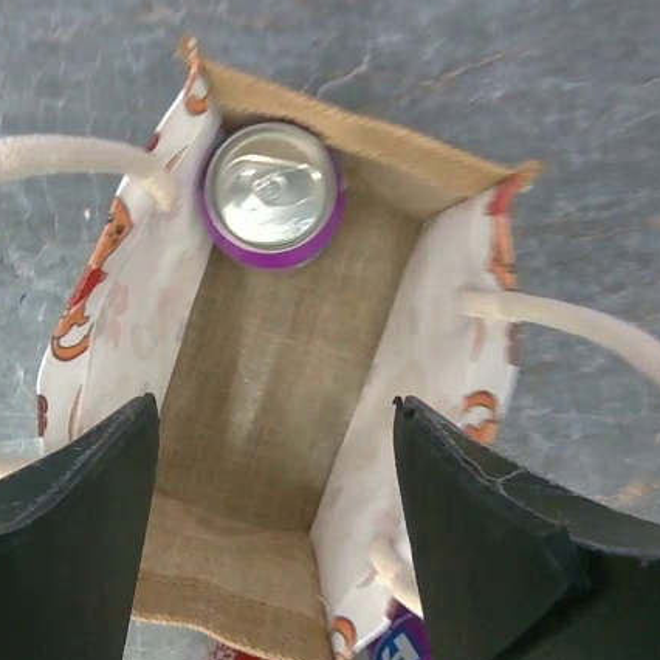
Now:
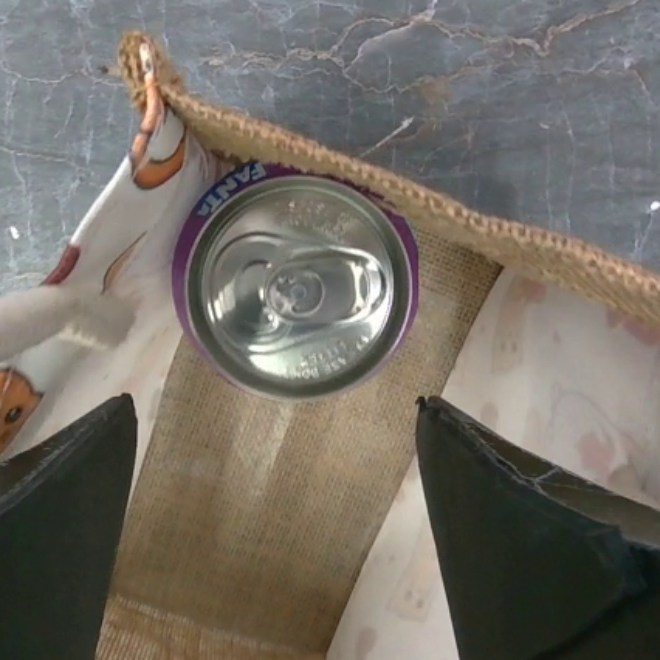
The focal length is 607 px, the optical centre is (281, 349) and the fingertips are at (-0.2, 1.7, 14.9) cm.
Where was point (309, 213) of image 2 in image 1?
[280, 149]
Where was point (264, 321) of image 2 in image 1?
[253, 207]
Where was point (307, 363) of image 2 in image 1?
[278, 230]
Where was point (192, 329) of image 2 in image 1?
[212, 220]
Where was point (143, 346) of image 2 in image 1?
[178, 263]
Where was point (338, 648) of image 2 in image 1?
[318, 529]
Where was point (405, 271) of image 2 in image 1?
[333, 177]
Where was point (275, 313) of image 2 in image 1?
[259, 202]
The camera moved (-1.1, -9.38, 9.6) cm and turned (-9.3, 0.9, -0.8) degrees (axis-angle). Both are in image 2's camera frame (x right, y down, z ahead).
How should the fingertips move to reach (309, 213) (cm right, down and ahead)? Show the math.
Match in image 1: (280, 149)
Lens distortion: small
Corrected for the turn = (280, 149) rotated by (9.3, -0.9, 0.8) degrees = (274, 32)
Parallax in y = 32 - 213 = -181 px
Pixels from centre = 32 - 349 = -317 px
Depth = (focal length * move down - pixels from centre * move ahead) / parallax = (607 * (-9.38) - (-317) * 9.6) / (-181) = (-5693.66 - (-3043.2)) / (-181) = -2650.46 / (-181) = 14.6 cm
Right of the camera = (x - centre x) * depth / focal length = (309 - 281) * 14.6 / 607 = 0.7 cm
Down from the camera = (y - centre y) * depth / focal length = (213 - 349) * 14.6 / 607 = -3.3 cm
From the fingertips = (right, down, depth) - fingertips = (0.7, -3.3, 14.6) - (-0.2, 1.7, 14.9) = (0.9, -5.0, -0.3) cm
If I closed now, would that point be between the fingertips? no
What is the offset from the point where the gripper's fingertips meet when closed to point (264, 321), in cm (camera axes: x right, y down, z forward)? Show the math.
Match in image 1: (253, 207)
Lens distortion: small
Corrected for the turn = (253, 207) rotated by (9.3, -0.9, 0.8) degrees = (244, 97)
Parallax in y = 97 - 321 = -224 px
Pixels from centre = 97 - 349 = -252 px
Depth = (focal length * move down - pixels from centre * move ahead) / parallax = (607 * (-9.38) - (-252) * 9.6) / (-224) = (-5693.66 - (-2419.2)) / (-224) = -3274.46 / (-224) = 14.6 cm
Right of the camera = (x - centre x) * depth / focal length = (264 - 281) * 14.6 / 607 = -0.4 cm
Down from the camera = (y - centre y) * depth / focal length = (321 - 349) * 14.6 / 607 = -0.7 cm
From the fingertips = (right, down, depth) - fingertips = (-0.4, -0.7, 14.6) - (-0.2, 1.7, 14.9) = (-0.2, -2.4, -0.3) cm
If I closed now, would that point be between the fingertips? no
